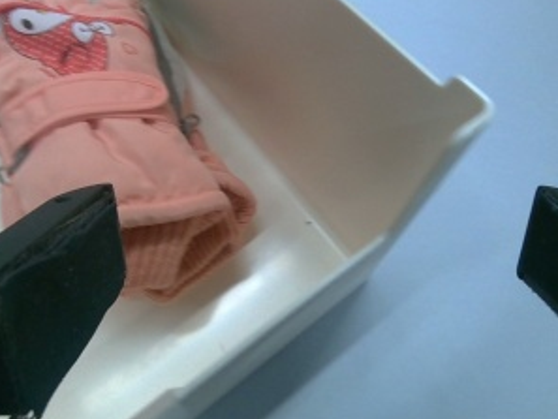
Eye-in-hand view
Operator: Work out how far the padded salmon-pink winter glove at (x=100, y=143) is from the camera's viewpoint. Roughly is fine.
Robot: 6 in
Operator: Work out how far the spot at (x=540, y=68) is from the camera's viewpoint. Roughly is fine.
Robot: 12 in
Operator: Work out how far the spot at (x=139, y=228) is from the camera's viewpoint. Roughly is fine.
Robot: 6 in
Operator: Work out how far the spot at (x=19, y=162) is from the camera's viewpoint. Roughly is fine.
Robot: 6 in
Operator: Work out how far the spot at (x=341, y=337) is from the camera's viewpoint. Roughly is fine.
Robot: 8 in
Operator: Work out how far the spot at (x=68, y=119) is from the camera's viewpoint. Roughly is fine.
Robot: 6 in
